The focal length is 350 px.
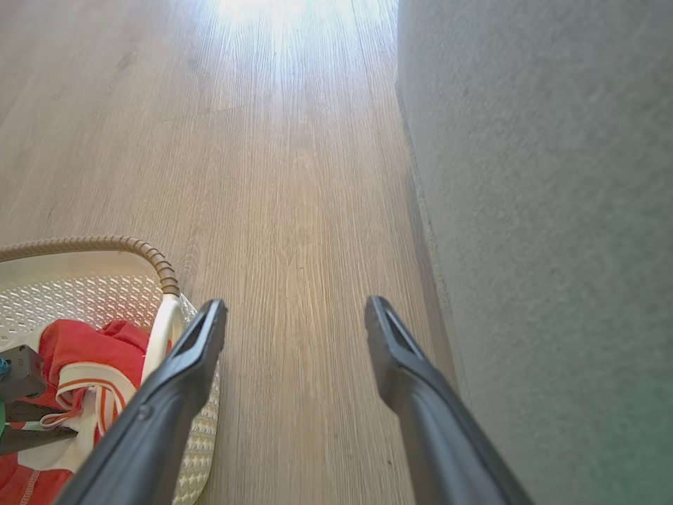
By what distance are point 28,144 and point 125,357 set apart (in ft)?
1.868

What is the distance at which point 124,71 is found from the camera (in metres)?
0.640

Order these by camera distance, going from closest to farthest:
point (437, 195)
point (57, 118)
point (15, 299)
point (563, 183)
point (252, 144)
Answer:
point (563, 183), point (437, 195), point (15, 299), point (252, 144), point (57, 118)

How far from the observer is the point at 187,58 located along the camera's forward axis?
24.78 inches

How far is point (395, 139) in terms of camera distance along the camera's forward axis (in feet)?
1.544

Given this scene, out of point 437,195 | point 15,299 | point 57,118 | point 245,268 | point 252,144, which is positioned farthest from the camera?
point 57,118

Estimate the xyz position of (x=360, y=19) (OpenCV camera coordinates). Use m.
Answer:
(0.043, -0.411, 0.616)

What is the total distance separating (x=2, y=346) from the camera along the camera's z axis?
0.985 ft

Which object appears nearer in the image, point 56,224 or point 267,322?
point 267,322

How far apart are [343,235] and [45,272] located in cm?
29.5

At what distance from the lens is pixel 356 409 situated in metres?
0.317

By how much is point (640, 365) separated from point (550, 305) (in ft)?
0.104

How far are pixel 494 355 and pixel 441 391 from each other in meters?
0.086

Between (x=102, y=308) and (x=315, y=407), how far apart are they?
218 mm

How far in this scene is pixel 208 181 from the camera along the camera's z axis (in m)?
0.475

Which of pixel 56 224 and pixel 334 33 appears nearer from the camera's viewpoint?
pixel 56 224

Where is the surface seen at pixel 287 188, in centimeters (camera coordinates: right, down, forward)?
(-6.5, -8.4, 45.2)

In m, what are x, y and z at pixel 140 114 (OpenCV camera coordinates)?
(-0.341, -0.242, 0.568)

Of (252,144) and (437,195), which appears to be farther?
(252,144)

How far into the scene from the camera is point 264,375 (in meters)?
0.340

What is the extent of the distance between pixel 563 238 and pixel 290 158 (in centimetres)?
41.5

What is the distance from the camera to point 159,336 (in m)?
0.202

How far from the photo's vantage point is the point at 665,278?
72 mm
